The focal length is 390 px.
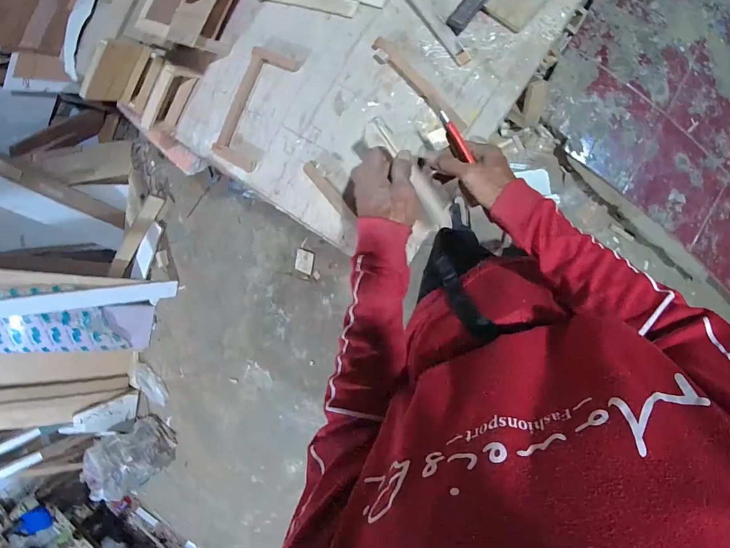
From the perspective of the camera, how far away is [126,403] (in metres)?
2.078

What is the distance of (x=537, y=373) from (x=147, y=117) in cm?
70.5

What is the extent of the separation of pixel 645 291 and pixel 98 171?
230.5 cm

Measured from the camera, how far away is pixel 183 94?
601 millimetres

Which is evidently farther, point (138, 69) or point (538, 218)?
point (138, 69)

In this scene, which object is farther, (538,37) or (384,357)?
(538,37)

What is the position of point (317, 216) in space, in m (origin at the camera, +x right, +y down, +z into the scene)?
(-0.076, -0.091, 0.603)

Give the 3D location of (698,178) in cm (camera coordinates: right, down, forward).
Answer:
(103.5, -31.5, 84.3)

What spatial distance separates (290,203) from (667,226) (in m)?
1.087

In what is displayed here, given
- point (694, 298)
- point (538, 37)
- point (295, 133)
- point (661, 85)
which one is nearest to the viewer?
point (538, 37)

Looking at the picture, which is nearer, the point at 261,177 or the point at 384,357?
the point at 384,357

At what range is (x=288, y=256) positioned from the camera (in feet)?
4.947

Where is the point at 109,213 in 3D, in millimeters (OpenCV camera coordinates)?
(-1365, -321, 1701)

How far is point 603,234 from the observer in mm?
1083

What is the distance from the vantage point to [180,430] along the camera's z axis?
210.1 cm

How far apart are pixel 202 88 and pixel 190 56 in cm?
9.3

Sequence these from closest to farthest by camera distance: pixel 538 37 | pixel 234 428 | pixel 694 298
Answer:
pixel 538 37 → pixel 694 298 → pixel 234 428

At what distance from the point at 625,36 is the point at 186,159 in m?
1.250

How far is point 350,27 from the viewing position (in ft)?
1.662

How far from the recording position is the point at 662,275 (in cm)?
105.0

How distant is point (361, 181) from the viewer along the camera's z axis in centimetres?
42.3

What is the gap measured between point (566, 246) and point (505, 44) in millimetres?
308

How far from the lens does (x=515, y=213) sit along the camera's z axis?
1.283 feet
